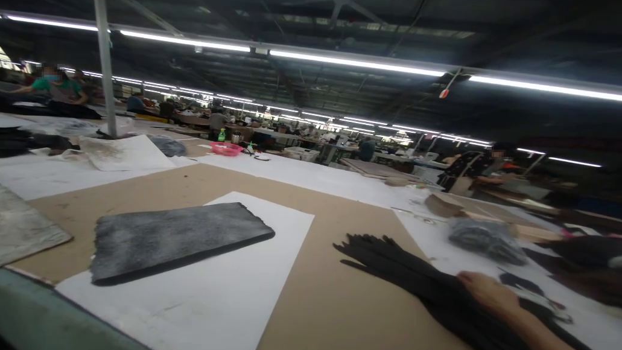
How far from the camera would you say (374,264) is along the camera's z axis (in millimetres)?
564

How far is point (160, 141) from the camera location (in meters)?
1.13

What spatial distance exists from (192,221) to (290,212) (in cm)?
36.1

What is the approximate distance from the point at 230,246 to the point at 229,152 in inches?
51.08

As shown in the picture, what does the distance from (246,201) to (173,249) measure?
0.37 metres

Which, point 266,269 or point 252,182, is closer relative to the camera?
point 266,269

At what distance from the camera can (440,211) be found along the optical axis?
134.7 centimetres

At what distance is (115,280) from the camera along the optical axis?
29.3 centimetres

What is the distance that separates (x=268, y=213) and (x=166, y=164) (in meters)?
0.75

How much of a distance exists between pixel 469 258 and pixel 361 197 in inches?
21.87

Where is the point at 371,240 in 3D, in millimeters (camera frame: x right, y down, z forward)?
(208, 314, 705)

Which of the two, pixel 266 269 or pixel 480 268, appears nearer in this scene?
pixel 266 269

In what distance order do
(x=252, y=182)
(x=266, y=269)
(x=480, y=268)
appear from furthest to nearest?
1. (x=252, y=182)
2. (x=480, y=268)
3. (x=266, y=269)

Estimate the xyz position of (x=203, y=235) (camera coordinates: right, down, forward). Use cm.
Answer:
(-31.0, 22.9, 49.1)

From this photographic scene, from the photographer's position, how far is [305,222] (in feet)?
2.31

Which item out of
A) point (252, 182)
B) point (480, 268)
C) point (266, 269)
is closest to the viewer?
point (266, 269)

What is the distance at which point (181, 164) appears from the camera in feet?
3.36

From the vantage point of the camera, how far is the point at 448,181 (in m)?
3.06

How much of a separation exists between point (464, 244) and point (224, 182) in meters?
1.12

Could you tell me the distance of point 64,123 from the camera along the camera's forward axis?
985 mm

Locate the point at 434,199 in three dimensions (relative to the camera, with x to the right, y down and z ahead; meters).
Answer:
(0.806, 0.222, 1.390)

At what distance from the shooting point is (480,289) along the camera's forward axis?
1.449 ft
